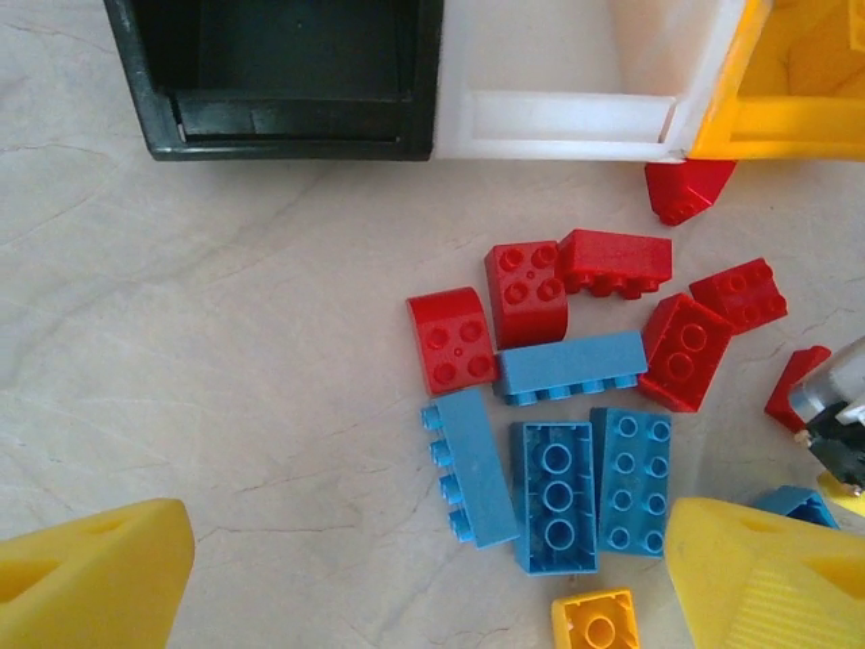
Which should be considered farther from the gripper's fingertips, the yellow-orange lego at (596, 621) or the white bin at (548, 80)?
the white bin
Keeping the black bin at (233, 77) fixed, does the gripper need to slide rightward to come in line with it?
no
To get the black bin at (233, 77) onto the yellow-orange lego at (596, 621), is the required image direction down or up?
down
